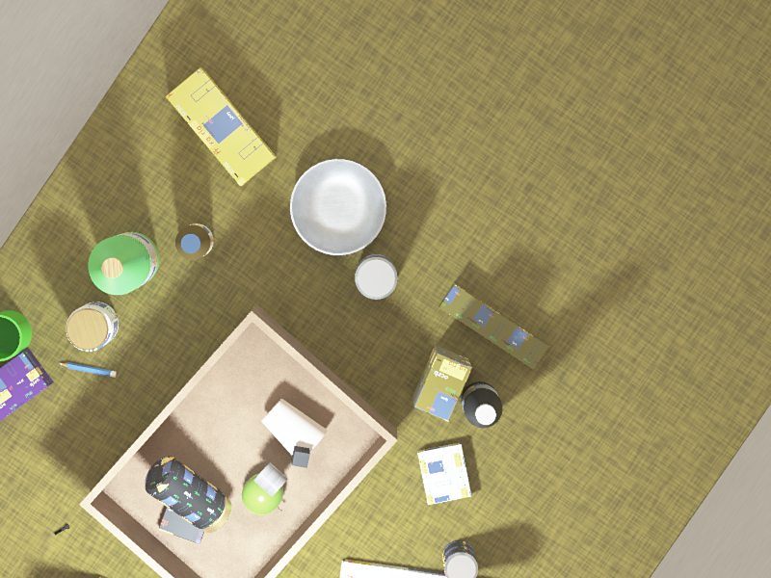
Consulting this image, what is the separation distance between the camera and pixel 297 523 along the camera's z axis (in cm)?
411.5

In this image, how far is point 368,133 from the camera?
4.085 metres

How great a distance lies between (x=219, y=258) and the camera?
409.4cm

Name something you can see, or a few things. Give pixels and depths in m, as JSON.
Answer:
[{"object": "jar", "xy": [188, 494], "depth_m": 3.984}, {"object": "cylinder", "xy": [271, 480], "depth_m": 4.015}]

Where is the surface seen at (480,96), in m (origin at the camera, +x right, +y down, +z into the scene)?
(0.151, -0.306, 4.082)

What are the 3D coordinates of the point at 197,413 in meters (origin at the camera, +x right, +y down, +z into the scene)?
(-0.302, 0.200, 4.104)

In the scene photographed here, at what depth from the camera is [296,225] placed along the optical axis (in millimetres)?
4054

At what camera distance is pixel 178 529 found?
4.089m

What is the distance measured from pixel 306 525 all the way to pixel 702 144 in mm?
874

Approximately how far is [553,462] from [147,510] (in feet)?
2.153

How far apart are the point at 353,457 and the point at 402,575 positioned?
205mm

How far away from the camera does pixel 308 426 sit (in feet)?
13.284

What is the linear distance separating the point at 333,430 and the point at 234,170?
0.450m

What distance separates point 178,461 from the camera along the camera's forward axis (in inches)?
157.06

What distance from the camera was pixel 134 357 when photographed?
4.102 m
